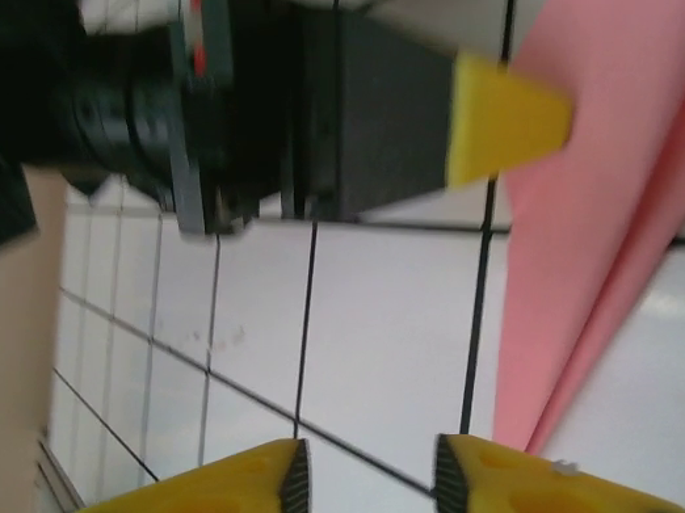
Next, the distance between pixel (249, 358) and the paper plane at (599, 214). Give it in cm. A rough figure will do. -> 21 centimeters.
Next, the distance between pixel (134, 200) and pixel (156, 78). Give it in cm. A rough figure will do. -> 32 centimeters.
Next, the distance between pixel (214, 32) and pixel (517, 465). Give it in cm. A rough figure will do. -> 12 centimeters.
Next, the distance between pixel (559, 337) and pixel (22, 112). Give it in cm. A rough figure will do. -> 19 centimeters.
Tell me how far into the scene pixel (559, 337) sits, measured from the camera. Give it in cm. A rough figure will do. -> 15 centimeters.
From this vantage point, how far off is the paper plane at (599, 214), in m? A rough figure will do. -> 0.14 meters.
